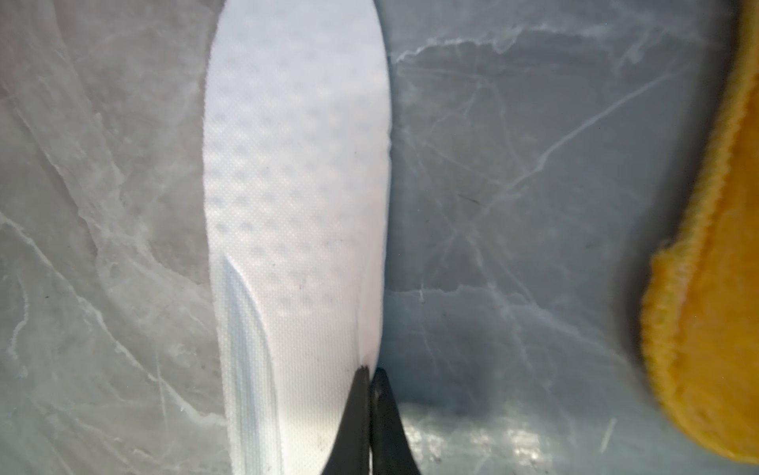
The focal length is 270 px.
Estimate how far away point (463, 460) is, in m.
0.098
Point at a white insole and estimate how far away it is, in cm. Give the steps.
Position in the image: (296, 127)
Endpoints: (208, 237), (385, 237)
Size in the image = 385 - 208 = 177 px
Real size ~ 7.0 cm
Depth = focal length * real size / size in the image = 270 * 7.0 / 177 = 10.7 cm
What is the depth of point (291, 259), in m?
0.100
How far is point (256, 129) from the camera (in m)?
0.100
